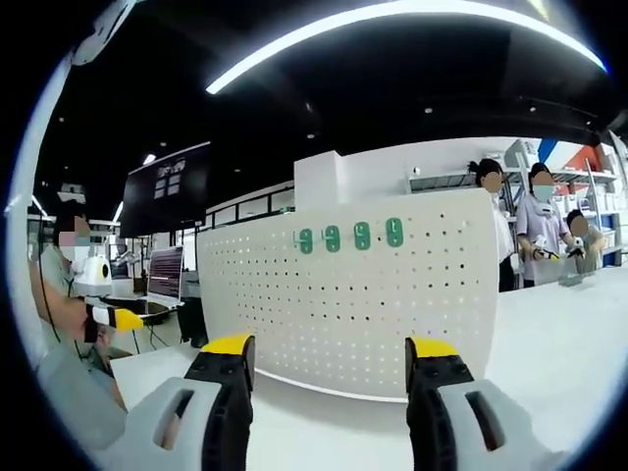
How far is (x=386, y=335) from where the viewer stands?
306 millimetres

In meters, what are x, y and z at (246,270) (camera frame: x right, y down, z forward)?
(-0.177, 0.066, 0.440)

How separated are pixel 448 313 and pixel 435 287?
0.050m

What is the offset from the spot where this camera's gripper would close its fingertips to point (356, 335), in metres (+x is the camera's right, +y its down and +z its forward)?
(0.042, 0.106, 0.200)

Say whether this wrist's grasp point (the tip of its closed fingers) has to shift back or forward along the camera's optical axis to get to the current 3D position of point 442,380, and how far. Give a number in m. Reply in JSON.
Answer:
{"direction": "back", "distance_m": 0.071}

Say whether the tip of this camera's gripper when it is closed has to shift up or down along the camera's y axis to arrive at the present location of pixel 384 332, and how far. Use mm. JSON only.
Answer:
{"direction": "down", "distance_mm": 94}

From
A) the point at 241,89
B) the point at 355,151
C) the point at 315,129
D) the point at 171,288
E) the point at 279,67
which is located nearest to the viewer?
the point at 171,288

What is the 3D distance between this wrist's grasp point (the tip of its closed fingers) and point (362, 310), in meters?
0.213

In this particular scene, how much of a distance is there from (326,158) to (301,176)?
48.0 cm

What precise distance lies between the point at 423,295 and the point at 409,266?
0.051m

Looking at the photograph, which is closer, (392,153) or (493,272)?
(493,272)

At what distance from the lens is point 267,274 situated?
0.417 m

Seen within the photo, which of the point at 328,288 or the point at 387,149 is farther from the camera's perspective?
the point at 387,149

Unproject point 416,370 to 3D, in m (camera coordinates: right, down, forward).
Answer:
(0.038, 0.054, 0.068)

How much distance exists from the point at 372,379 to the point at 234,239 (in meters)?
0.423

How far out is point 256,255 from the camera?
1.401ft

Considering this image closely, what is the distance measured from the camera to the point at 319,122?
245.3 centimetres

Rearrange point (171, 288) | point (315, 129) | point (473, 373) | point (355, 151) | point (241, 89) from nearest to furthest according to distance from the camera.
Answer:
point (473, 373), point (171, 288), point (241, 89), point (315, 129), point (355, 151)

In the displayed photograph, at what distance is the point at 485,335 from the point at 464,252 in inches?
5.68

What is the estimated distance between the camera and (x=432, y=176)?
6.764ft

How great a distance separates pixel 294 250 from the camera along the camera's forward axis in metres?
0.384

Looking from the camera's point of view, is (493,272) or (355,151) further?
(355,151)

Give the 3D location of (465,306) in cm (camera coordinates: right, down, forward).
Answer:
(21.4, 10.1, 25.5)

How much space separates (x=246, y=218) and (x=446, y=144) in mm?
4241

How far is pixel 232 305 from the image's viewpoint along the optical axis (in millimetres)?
464

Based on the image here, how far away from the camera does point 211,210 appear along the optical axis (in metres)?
5.012

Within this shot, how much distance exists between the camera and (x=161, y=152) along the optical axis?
78.14 inches
